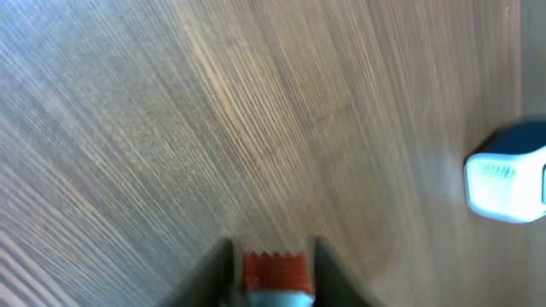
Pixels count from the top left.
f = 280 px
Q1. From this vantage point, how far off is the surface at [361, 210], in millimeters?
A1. 253 mm

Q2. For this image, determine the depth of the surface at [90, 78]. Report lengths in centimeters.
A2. 13.4 cm

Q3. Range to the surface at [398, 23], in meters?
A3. 0.231 m

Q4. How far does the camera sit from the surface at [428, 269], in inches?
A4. 13.3 in

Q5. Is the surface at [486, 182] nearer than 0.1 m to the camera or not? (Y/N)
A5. N

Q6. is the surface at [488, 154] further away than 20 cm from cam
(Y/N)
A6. Y

